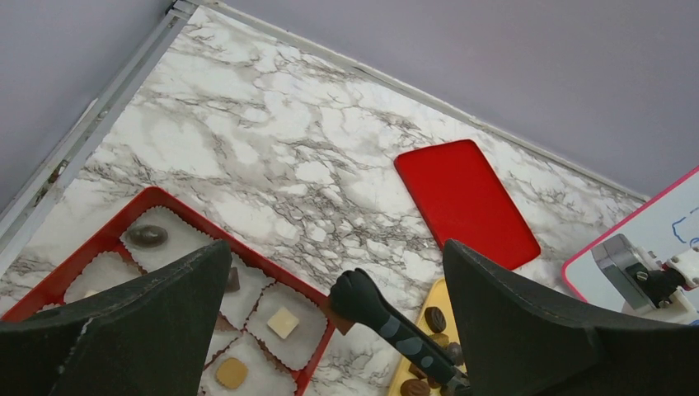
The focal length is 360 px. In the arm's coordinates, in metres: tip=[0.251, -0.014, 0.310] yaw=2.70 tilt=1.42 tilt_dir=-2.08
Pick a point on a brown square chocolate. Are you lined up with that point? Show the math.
Brown square chocolate: at (335, 317)
Spot straight below the gripper: (243, 349)
Gap right in the picture ≈ 0.067 m
Gap up in the picture ≈ 0.016 m
Picture right, in the arm's axes = (cos(yaw), sin(yaw)) = (cos(2.70), sin(2.70)) = (-0.904, 0.427)
Picture up, in the arm's axes = (-sin(yaw), cos(yaw)) = (-0.427, -0.904)
Move = gap right × picture right + gap up × picture up = 0.067 × (-0.904, 0.427) + 0.016 × (-0.427, -0.904) = (-0.067, 0.014) m
Target = tip + move = (0.251, -0.014) + (-0.067, 0.014) = (0.184, 0.000) m
Length of the move = √((-0.067)² + 0.014²) = 0.068 m
Lined up (within 0.02 m)? 0.068 ≥ 0.02, so no
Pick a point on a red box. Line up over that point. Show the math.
Red box: at (177, 207)
Spot straight below the gripper: (243, 349)
Gap right in the picture ≈ -0.094 m
Gap up in the picture ≈ 0.135 m
Picture right, in the arm's axes = (cos(yaw), sin(yaw)) = (cos(2.70), sin(2.70)) = (-0.904, 0.427)
Picture up, in the arm's axes = (-sin(yaw), cos(yaw)) = (-0.427, -0.904)
Move = gap right × picture right + gap up × picture up = -0.094 × (-0.904, 0.427) + 0.135 × (-0.427, -0.904) = (0.027, -0.162) m
Target = tip + move = (0.251, -0.014) + (0.027, -0.162) = (0.278, -0.176) m
Length of the move = √(0.027² + (-0.162)²) = 0.164 m
Lined up already (within 0.02 m)? 0.164 ≥ 0.02, so no
